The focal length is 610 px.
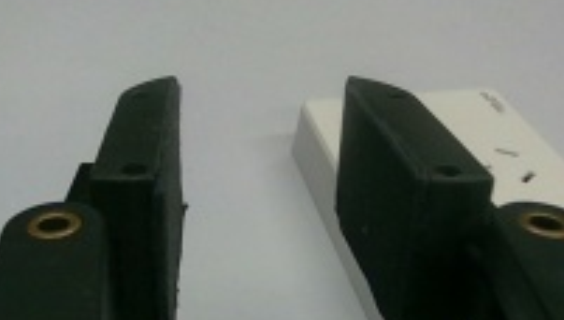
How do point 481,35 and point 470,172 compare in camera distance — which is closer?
point 470,172

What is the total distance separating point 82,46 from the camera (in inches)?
12.31

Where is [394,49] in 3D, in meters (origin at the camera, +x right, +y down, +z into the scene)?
(0.062, -0.062, 0.349)

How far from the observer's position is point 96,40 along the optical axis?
1.042 feet

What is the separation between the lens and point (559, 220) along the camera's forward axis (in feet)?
0.261

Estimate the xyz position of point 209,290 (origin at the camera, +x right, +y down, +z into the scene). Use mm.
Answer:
(-24, 43, 200)

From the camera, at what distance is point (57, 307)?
0.060 meters

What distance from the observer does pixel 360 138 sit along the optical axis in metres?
0.102

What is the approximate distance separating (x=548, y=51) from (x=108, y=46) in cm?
25.2

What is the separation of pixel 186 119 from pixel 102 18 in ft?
0.355

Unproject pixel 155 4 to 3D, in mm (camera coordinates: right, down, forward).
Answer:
(-76, -93, 358)

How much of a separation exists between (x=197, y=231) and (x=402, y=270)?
0.464 ft

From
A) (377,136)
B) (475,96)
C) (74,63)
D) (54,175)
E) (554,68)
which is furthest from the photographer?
(554,68)

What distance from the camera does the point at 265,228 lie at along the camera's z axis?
0.225 metres

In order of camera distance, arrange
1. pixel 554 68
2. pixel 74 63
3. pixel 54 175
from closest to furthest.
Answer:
pixel 54 175 → pixel 74 63 → pixel 554 68

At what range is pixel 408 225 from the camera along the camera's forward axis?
85 mm

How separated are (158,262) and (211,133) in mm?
187

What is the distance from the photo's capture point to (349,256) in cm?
21.3

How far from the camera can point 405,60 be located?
13.41 inches

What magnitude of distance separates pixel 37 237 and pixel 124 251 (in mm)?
14

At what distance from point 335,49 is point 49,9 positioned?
0.542 feet

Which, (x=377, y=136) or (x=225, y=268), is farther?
(x=225, y=268)

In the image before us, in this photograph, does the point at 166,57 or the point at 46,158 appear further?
the point at 166,57
